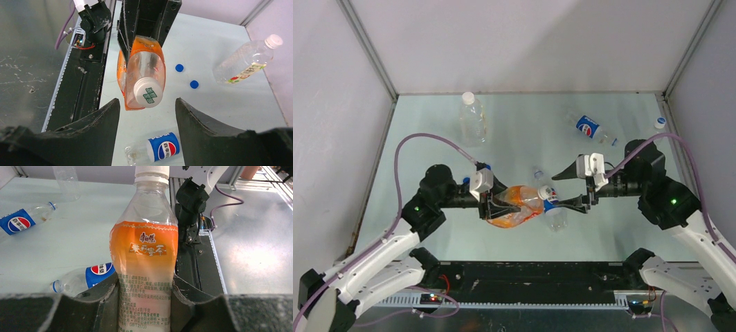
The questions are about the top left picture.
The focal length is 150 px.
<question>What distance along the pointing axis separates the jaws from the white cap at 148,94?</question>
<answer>9 mm</answer>
